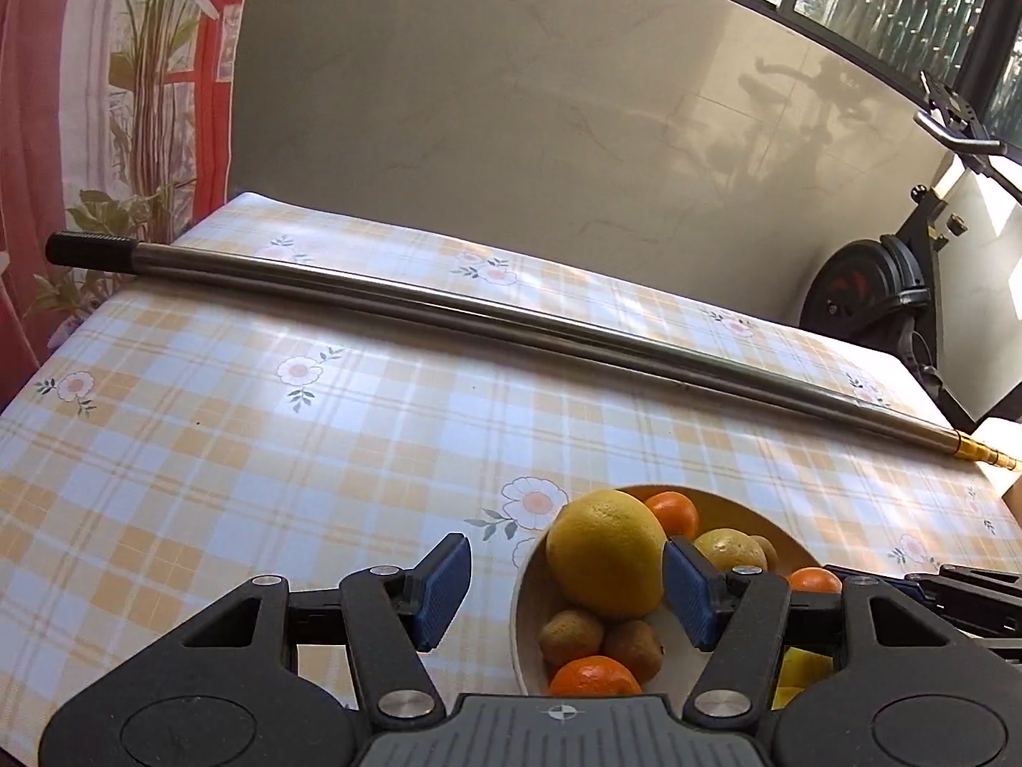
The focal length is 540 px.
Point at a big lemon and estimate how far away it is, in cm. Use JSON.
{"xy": [603, 544], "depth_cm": 22.5}
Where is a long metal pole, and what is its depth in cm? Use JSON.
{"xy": [460, 304], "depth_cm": 39.4}
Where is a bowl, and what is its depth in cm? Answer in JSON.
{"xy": [539, 599], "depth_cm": 23.1}
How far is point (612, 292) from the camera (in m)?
0.55
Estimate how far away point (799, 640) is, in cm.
9.0
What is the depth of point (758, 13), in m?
1.08
